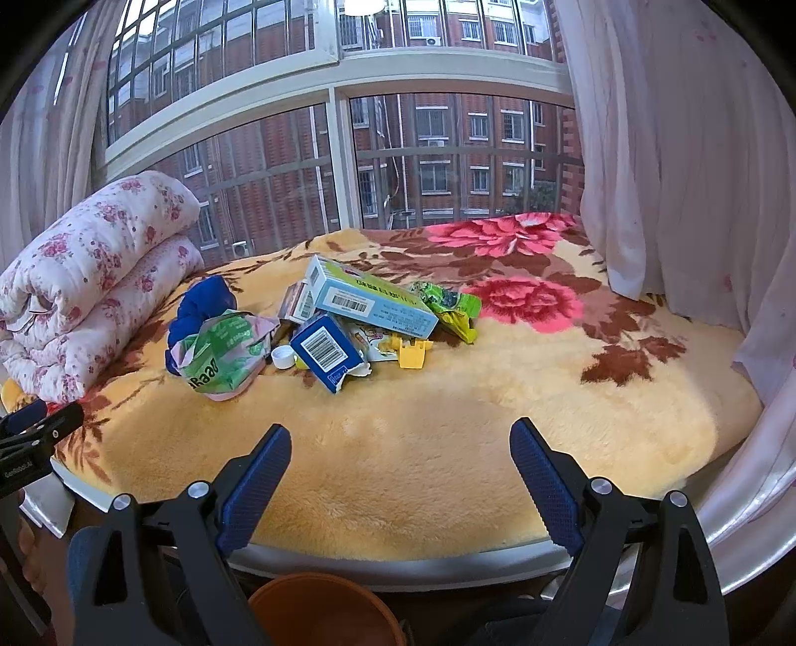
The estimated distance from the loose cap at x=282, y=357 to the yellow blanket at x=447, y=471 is 24 cm.
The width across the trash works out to 6 cm.
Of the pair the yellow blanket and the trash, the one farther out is the trash.
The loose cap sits 35 cm from the camera.
